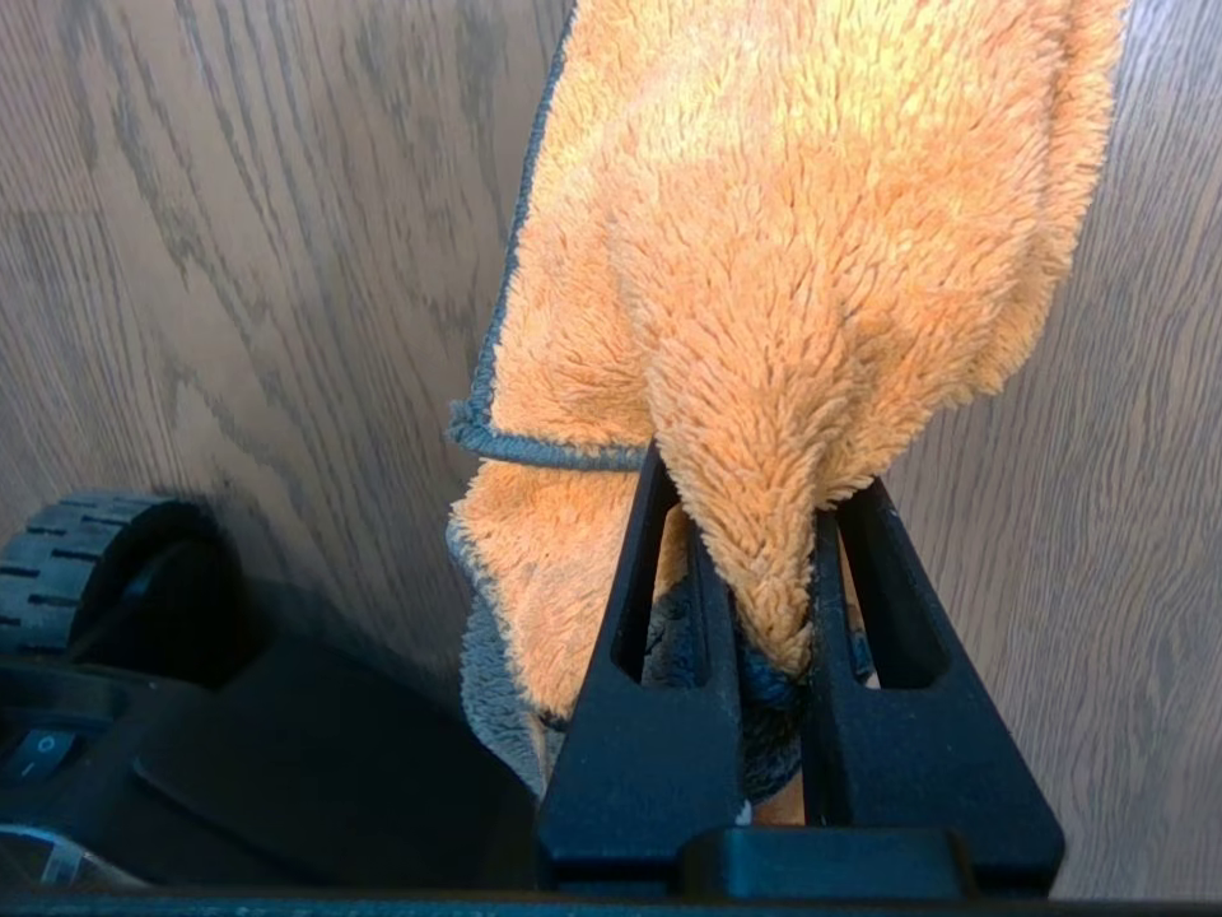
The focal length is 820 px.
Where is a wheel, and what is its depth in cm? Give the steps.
Pixel: (85, 545)
Endpoints: (39, 512), (110, 609)
Span in the image = sqrt((110 - 39)^2 + (609 - 512)^2) = 120 px
Actual span: about 6.4 cm
Depth = focal length * actual span / span in the image = 820 * 6.4 / 120 = 43.7 cm
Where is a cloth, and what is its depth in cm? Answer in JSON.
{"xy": [894, 220], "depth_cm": 9.3}
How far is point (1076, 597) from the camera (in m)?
0.477
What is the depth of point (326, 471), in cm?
49.2
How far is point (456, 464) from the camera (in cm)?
48.1
